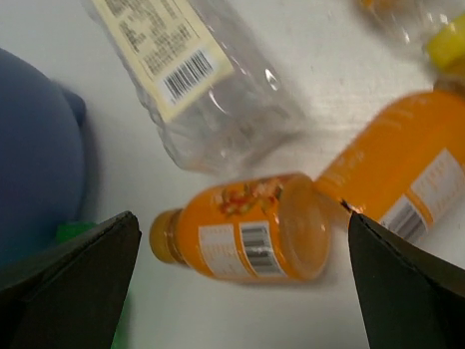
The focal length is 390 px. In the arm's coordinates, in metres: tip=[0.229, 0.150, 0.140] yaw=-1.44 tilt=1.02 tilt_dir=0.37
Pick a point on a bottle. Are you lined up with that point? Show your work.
Bottle: pixel (255, 230)
Spot straight below the gripper: (292, 221)
Offset right in the image ≈ -0.018 m
Offset up in the image ≈ -0.006 m
Image right, in the arm's axes = (cos(yaw), sin(yaw)) = (cos(-1.44), sin(-1.44)) = (0.130, -0.991)
Image up, in the arm's axes = (-sin(yaw), cos(yaw)) = (0.991, 0.130)
Move = offset right · image right + offset up · image up = -0.018 · (0.130, -0.991) + (-0.006) · (0.991, 0.130) = (-0.008, 0.017) m
Goal = tip + move = (0.229, 0.150) + (-0.008, 0.017) = (0.221, 0.167) m
Distance to move = √((-0.008)² + 0.017²) = 0.019 m
Lined up (within 0.02 m)? 0.019 < 0.02, so yes
